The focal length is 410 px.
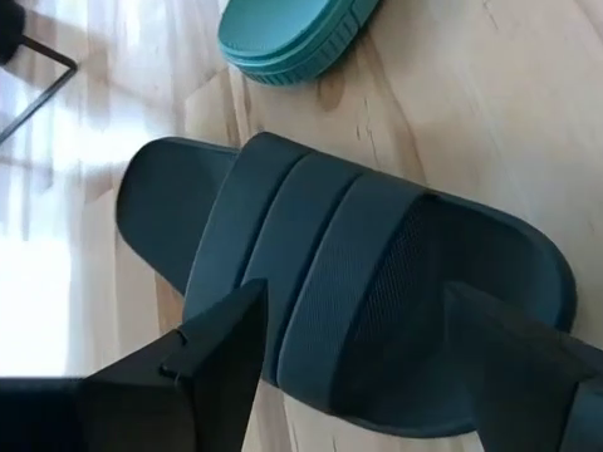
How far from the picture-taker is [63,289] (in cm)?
34.4

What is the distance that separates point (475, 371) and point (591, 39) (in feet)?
0.481

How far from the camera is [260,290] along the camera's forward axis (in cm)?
9.8

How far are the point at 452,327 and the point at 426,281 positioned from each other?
42 millimetres

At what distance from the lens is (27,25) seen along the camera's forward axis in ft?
1.700

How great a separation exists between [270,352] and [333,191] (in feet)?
0.202

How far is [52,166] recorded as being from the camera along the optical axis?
40.1 centimetres

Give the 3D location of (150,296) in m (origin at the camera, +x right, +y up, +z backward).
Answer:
(-0.101, -0.048, -0.278)

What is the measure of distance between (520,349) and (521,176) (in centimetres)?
11.1

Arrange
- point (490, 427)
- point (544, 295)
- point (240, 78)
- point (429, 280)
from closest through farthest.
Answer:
1. point (490, 427)
2. point (544, 295)
3. point (429, 280)
4. point (240, 78)

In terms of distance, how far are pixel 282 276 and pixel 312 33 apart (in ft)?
0.386

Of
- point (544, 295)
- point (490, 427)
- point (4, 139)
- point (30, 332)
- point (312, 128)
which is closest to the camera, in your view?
point (490, 427)

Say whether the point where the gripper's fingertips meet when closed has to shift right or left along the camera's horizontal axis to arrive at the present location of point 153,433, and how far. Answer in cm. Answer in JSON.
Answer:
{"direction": "left", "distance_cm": 3.5}

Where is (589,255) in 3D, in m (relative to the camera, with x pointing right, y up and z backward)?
(0.104, -0.011, -0.140)

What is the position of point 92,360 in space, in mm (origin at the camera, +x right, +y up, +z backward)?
(-151, -98, -302)

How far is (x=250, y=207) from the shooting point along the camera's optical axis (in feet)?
0.502

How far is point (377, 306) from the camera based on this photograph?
135mm

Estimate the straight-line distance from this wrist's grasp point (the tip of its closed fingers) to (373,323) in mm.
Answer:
32

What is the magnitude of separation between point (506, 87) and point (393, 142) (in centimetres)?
5.4

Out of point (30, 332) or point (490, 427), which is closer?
point (490, 427)

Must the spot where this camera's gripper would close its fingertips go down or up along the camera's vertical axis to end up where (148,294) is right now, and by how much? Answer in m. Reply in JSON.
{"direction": "down", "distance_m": 0.026}

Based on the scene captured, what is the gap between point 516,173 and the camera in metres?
0.159

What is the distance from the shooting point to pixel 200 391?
0.063 m

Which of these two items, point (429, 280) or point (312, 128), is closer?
point (429, 280)

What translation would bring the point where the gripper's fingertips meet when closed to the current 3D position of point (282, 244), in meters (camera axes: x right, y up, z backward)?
(-0.023, 0.014, -0.036)

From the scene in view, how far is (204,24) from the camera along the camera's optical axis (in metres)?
0.303

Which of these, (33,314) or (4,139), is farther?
(4,139)
